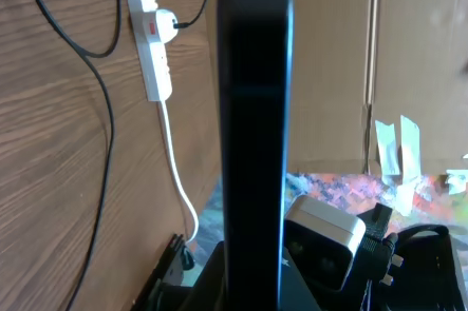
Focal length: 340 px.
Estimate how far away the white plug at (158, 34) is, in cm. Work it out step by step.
Actual size ~ 6.8 cm
Edges: (135, 39), (176, 31)
Apparent size = sqrt((176 - 135)**2 + (39 - 31)**2) = 42 px
Distance = focal length * actual size / apparent size = 340 * 6.8 / 42 = 55.0 cm
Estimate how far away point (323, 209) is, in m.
0.193
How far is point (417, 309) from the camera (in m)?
0.248
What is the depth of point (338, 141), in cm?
100.4
